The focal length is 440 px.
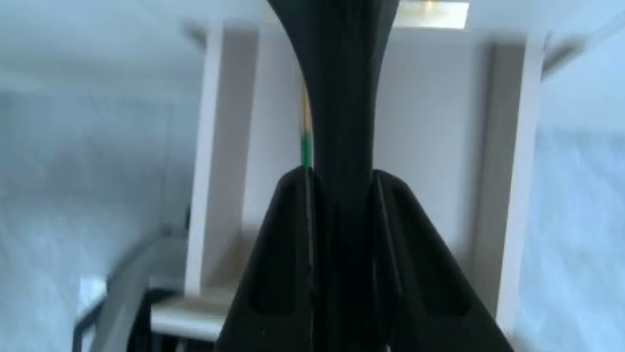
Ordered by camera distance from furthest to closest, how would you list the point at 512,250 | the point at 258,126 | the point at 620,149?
1. the point at 620,149
2. the point at 258,126
3. the point at 512,250

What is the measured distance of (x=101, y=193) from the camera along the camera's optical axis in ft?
3.472

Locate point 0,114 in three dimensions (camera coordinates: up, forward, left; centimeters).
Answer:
(15.7, 109.3, 80.6)

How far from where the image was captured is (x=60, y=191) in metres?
1.076

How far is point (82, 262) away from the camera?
1067 mm

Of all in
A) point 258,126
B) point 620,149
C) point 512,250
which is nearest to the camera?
point 512,250

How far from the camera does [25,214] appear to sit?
1.092 metres

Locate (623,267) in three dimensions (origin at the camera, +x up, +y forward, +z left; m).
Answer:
(-0.189, 0.867, -0.639)

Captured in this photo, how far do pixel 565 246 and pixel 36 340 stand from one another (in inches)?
51.58

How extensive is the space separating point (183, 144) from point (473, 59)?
0.690 meters

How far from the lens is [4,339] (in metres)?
1.112

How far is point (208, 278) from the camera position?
0.520 metres

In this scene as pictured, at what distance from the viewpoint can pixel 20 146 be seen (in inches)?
42.89

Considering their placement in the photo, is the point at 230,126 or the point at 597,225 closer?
the point at 230,126

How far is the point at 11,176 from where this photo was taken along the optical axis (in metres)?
1.095

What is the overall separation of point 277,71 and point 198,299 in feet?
1.087

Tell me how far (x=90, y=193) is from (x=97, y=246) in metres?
0.135

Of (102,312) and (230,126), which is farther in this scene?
(102,312)

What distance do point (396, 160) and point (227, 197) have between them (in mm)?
239

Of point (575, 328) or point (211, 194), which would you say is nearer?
point (211, 194)

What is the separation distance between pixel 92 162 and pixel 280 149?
2.193ft

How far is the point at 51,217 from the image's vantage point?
1081 millimetres

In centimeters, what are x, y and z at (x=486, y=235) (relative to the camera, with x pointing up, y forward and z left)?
(-7.4, 52.5, -21.4)
